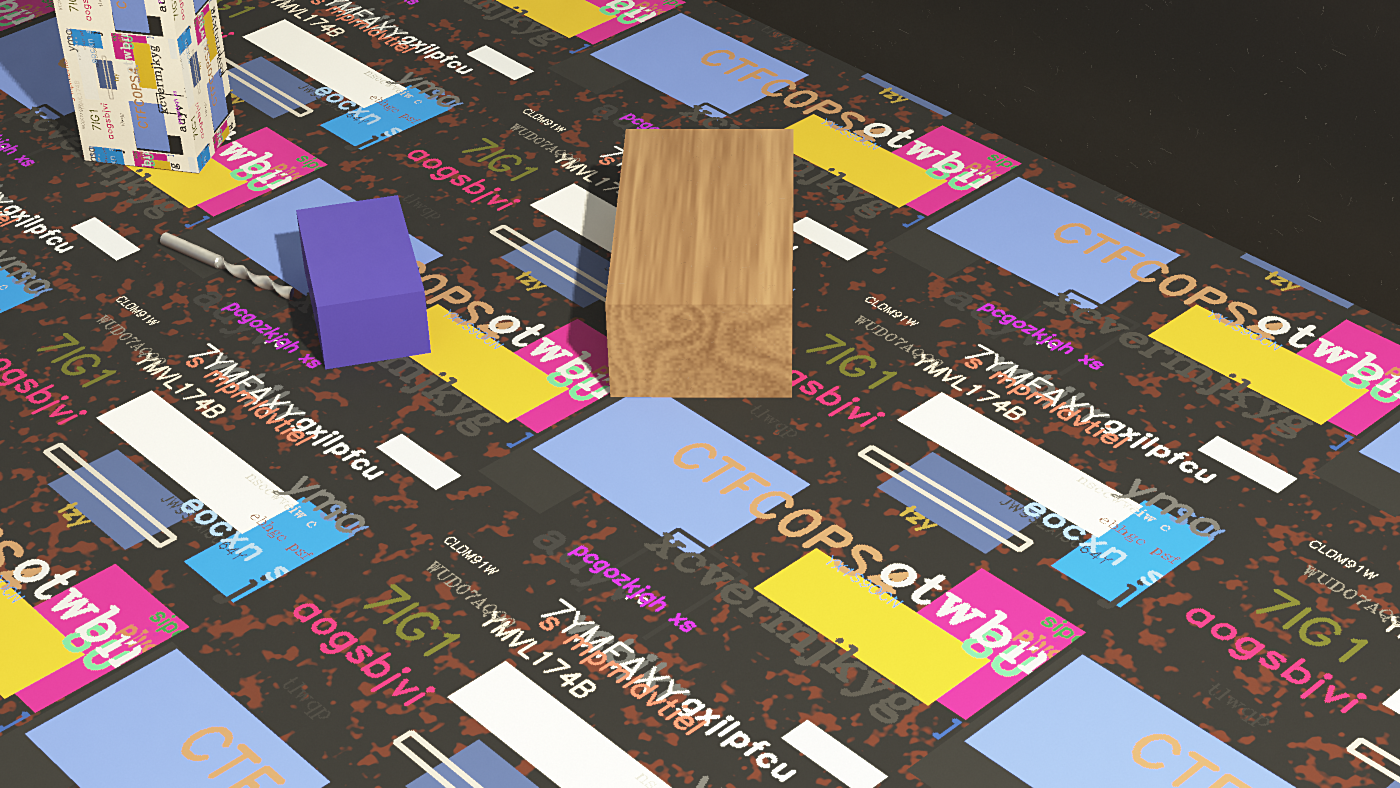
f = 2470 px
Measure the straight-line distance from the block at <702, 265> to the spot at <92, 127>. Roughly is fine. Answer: 27 centimeters
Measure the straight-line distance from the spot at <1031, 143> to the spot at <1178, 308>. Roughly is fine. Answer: 19 centimeters
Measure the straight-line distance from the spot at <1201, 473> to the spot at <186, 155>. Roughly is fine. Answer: 40 centimeters
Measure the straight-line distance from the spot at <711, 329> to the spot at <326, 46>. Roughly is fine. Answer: 30 centimeters
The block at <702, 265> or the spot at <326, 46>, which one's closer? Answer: The block at <702, 265>
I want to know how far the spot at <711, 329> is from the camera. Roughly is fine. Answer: 80 centimeters
